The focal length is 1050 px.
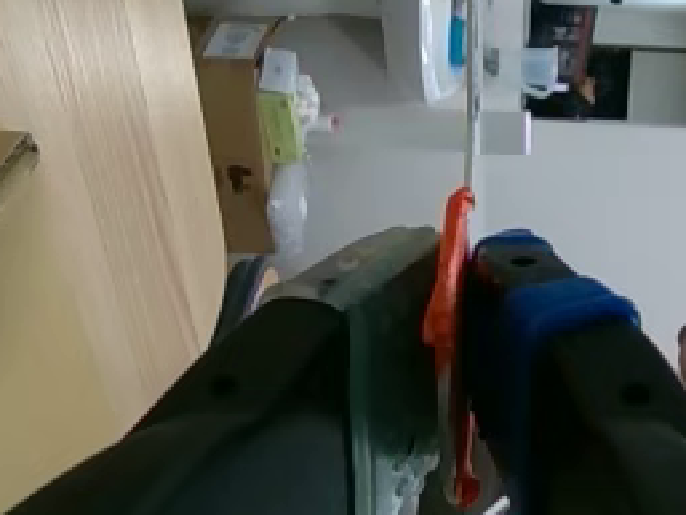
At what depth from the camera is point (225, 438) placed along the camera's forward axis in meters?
0.081

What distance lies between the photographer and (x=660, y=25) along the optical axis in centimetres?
260.2

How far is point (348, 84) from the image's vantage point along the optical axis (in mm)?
2391

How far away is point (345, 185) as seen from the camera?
7.963 ft

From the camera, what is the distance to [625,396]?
8.6 cm

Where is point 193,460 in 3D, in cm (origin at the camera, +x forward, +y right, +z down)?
(7.8, -1.0, 1.4)

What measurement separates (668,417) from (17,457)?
12.1 centimetres

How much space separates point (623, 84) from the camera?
262.2 centimetres

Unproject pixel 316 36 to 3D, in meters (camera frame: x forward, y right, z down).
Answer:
(2.391, -0.054, -0.497)

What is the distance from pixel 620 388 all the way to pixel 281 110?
2077 millimetres

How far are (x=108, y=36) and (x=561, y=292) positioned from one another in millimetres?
408

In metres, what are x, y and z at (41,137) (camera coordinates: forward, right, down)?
(0.417, -0.110, -0.045)

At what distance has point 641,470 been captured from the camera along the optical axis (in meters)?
0.074

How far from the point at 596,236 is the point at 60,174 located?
2207 mm

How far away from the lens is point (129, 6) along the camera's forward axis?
19.58 inches

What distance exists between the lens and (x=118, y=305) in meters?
0.505

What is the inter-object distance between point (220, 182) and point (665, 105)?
45.80 inches
